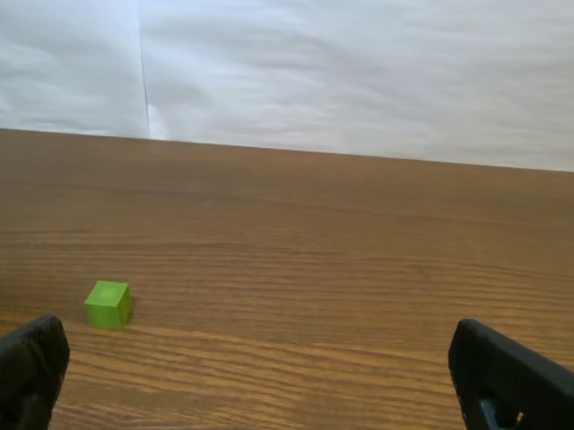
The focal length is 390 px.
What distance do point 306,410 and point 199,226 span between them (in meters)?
0.24

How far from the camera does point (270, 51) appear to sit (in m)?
0.56

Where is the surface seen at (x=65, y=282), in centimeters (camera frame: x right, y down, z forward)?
(-20.4, 6.2, 34.3)

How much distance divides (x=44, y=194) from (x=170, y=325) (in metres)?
0.28

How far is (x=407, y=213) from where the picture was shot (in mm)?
501

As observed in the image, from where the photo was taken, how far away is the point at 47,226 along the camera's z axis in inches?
16.23

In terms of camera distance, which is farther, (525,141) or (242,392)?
(525,141)

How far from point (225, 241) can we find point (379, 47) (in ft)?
1.16

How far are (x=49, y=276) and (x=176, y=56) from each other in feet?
1.21

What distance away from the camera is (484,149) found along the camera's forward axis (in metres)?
0.63

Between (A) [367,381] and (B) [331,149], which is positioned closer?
(A) [367,381]

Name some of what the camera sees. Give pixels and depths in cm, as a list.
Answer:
- white wall [355,72]: 57.4 cm
- green cube [109,303]: 29.0 cm

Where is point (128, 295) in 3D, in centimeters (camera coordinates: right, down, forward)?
(-12.9, 6.6, 30.9)

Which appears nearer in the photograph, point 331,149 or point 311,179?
point 311,179

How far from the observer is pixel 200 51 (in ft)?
1.84

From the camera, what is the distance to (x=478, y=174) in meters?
0.61

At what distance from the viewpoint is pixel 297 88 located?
589 millimetres

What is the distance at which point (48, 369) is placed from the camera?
3.37 inches
